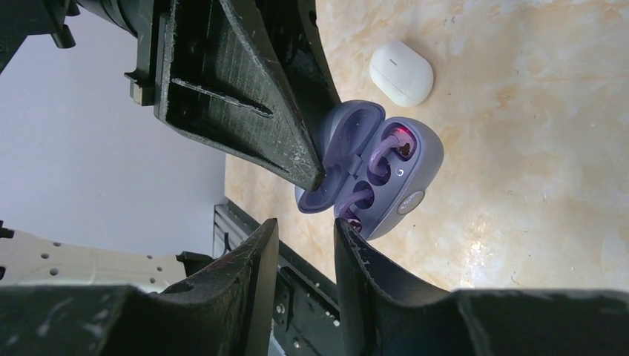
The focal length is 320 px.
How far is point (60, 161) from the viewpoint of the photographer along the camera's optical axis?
0.605 m

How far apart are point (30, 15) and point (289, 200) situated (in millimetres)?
337

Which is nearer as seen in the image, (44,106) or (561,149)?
(561,149)

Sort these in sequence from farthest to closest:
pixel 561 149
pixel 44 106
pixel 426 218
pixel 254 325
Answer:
pixel 44 106 > pixel 426 218 > pixel 561 149 > pixel 254 325

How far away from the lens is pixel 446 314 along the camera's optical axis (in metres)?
0.036

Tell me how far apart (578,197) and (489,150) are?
0.189 ft

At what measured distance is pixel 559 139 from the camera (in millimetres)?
181

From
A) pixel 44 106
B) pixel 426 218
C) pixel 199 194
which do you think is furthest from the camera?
pixel 199 194

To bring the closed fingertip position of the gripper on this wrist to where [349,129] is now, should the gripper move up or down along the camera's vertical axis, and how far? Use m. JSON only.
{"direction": "up", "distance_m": 0.042}

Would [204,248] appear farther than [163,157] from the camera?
Yes

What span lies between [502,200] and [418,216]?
0.071 metres

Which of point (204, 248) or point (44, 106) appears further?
point (204, 248)

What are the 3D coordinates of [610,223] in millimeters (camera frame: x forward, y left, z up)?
(163, -152, -22)

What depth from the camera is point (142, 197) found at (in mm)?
695

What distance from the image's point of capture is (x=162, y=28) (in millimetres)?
137

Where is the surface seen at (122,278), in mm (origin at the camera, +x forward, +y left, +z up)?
(368, 223, -114)

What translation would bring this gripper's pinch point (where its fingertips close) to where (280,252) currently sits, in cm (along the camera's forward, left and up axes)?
(34.8, 5.0, -9.1)

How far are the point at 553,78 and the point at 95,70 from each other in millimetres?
711

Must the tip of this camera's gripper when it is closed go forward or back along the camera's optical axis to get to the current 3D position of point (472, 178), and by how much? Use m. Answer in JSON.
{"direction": "forward", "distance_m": 0.077}

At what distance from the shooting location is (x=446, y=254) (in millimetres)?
245

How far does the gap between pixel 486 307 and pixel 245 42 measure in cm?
12.3

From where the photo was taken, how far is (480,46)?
21.8 cm

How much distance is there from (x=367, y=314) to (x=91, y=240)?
2.518ft

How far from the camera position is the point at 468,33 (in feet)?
0.740

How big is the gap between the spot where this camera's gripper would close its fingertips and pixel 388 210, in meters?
0.038

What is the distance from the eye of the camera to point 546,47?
18.5cm

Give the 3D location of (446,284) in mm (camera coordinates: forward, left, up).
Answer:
(246, -102, -80)
